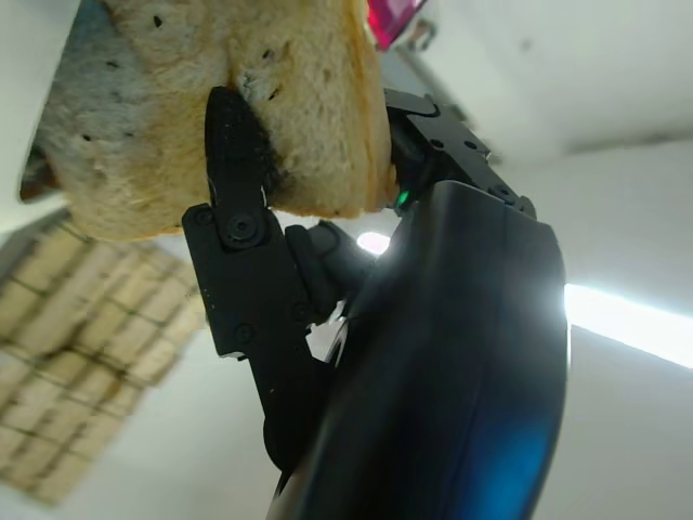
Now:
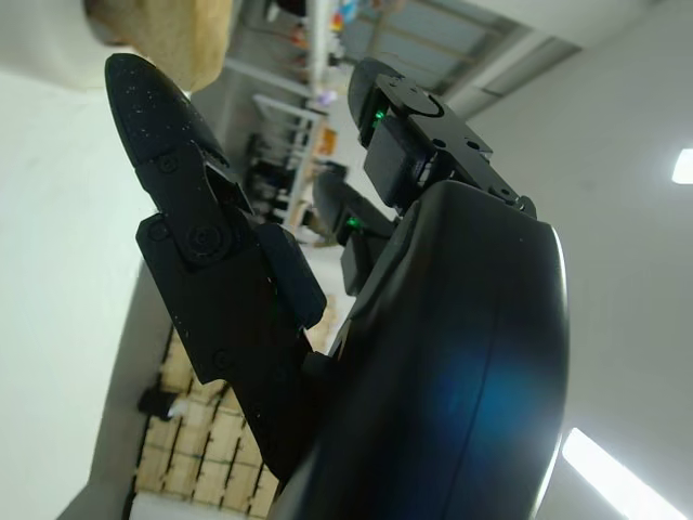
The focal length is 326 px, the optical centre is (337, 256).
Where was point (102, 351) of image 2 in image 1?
out of view
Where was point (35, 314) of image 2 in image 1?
out of view
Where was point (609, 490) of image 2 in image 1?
out of view
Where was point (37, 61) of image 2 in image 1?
out of view
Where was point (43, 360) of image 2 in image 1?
out of view
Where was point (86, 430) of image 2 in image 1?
out of view
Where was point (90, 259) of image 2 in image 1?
out of view
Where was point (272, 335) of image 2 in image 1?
on the gripper
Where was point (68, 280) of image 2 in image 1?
out of view
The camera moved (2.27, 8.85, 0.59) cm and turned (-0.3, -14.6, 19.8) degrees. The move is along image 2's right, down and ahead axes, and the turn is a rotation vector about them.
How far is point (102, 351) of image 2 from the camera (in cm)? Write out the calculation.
Match in image 1: out of view, so can't triangulate
Estimated depth ≈ 49.3 cm
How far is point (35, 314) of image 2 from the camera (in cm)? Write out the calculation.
Match in image 1: out of view, so can't triangulate
Estimated depth ≈ 33.7 cm
